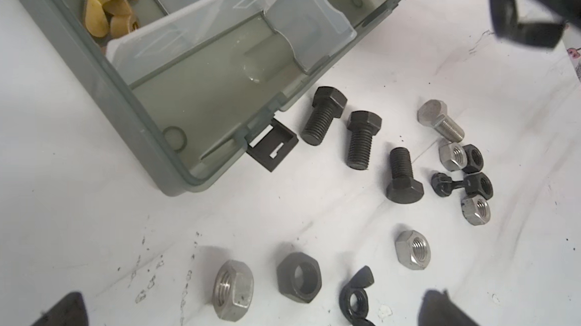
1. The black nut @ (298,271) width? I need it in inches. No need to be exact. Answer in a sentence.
To grasp the black nut @ (298,271), the gripper must open about 1 in.
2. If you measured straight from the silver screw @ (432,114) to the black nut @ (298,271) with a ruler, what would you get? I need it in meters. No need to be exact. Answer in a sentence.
The black nut @ (298,271) lies at a distance from the silver screw @ (432,114) of about 0.21 m.
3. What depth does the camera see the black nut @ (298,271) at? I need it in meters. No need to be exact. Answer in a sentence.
From the viewpoint of this photo, the black nut @ (298,271) is 0.20 m away.
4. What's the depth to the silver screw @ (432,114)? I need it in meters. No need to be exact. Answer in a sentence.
Measured from the camera, the silver screw @ (432,114) is 0.32 m away.
